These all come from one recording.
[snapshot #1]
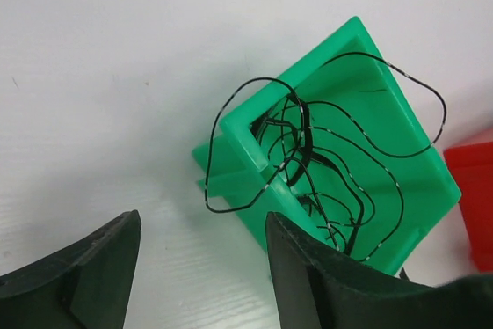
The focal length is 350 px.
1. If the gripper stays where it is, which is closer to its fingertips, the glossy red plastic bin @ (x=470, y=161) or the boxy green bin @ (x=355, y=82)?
The boxy green bin.
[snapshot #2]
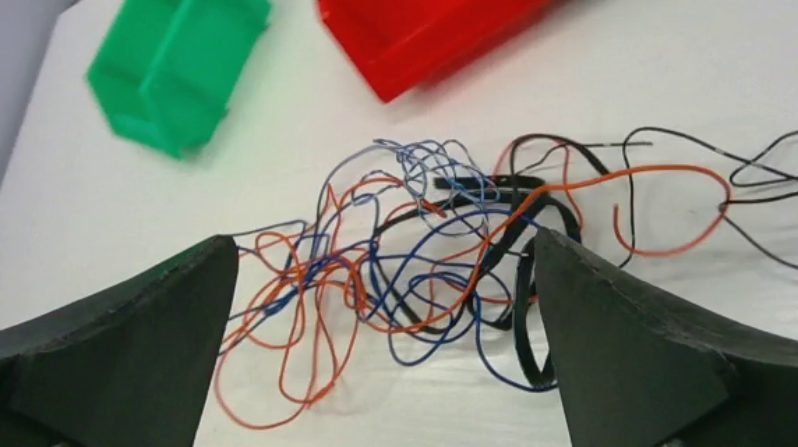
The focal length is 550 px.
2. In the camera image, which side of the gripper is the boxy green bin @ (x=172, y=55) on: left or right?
Left.
